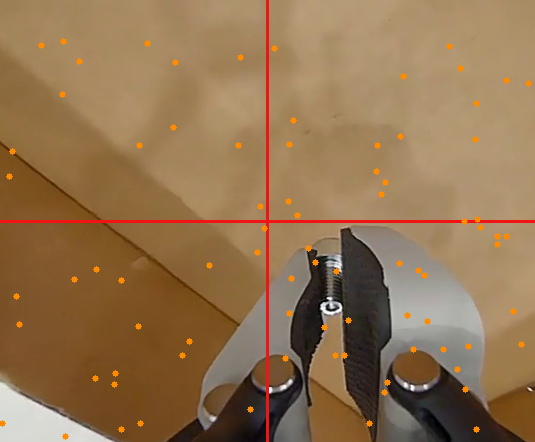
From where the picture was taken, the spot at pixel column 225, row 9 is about 13 cm away.
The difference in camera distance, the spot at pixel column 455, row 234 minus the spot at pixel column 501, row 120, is 2 cm.
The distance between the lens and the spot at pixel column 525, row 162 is 14 cm.
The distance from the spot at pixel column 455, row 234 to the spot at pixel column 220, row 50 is 9 cm.
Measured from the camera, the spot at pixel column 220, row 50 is 13 cm away.
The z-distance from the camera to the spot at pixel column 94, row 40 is 14 cm.
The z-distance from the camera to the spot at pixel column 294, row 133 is 14 cm.
